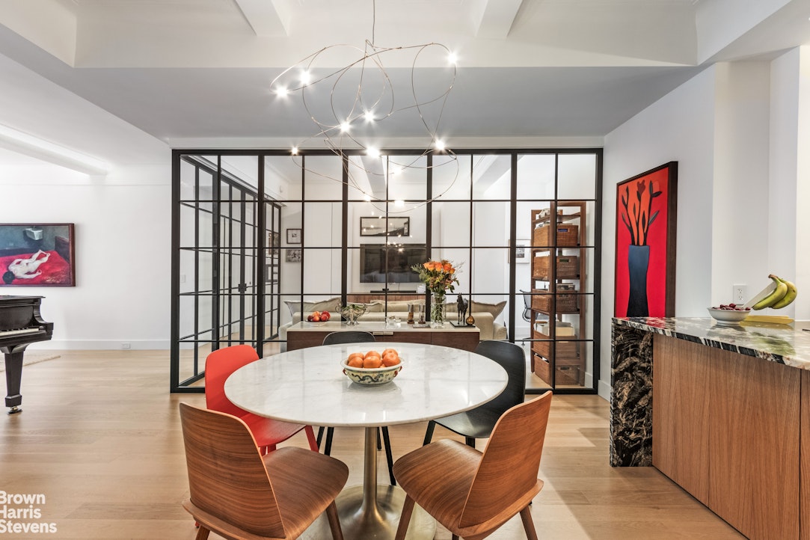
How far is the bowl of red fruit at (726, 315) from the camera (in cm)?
207.0
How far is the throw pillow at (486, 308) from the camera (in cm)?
380.8
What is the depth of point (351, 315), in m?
3.562
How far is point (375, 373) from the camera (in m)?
1.527
